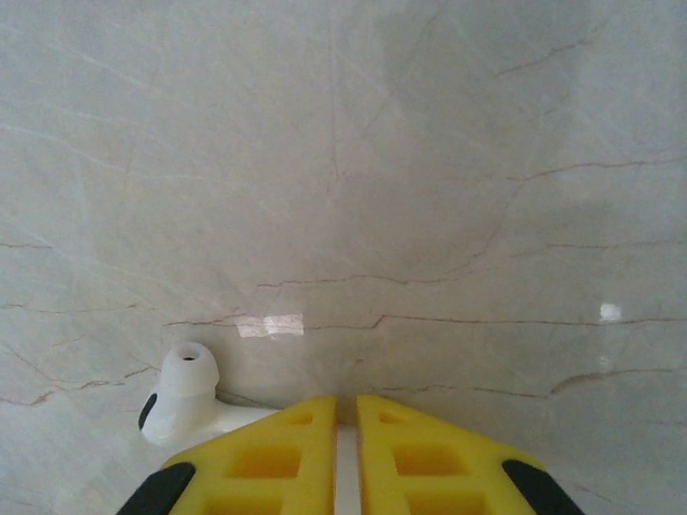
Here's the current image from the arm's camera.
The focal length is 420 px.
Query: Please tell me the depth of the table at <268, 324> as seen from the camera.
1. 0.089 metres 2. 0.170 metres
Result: 1
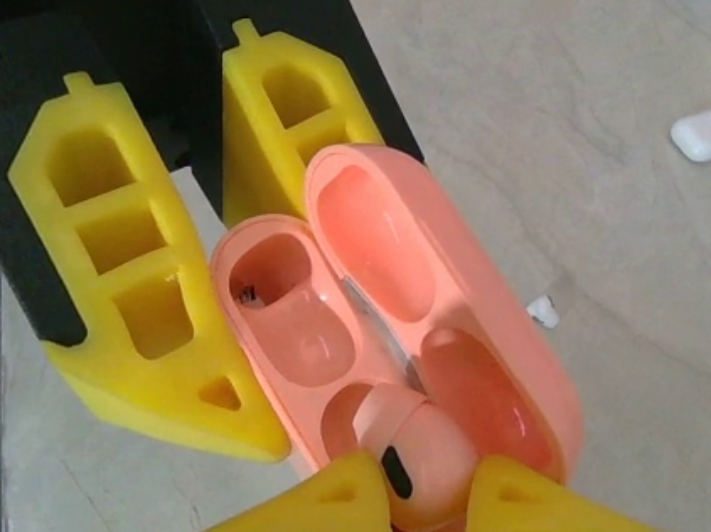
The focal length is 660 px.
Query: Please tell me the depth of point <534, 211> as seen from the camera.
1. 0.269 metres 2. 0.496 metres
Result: 2
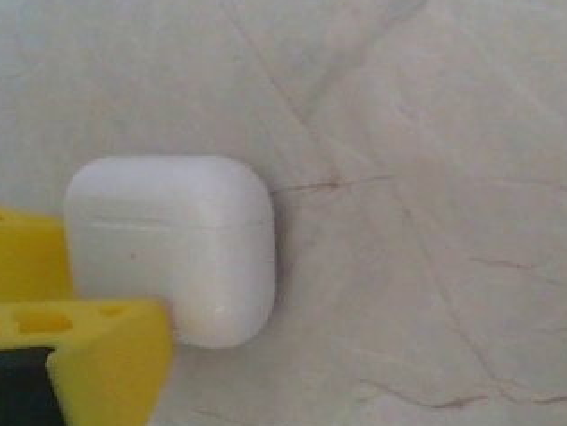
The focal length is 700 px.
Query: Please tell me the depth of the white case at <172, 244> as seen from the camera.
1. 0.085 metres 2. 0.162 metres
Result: 2
